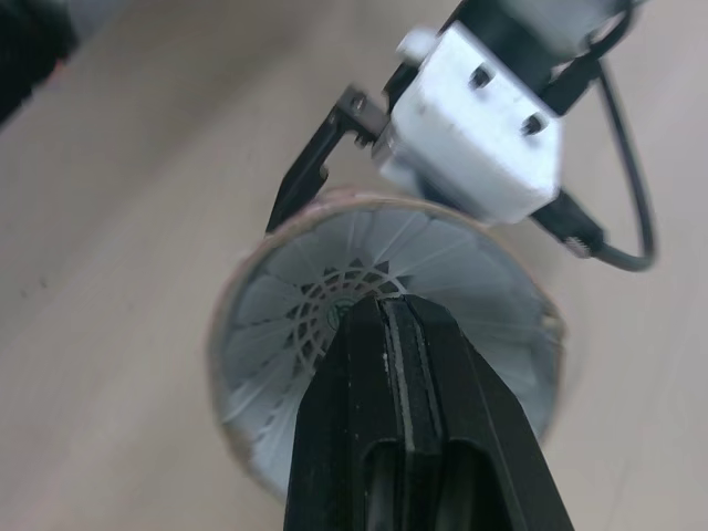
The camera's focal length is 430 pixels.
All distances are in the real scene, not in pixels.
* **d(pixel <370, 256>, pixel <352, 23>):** 20 cm
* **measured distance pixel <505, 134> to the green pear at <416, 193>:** not in view
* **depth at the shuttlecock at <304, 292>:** 10 cm
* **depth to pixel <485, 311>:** 9 cm
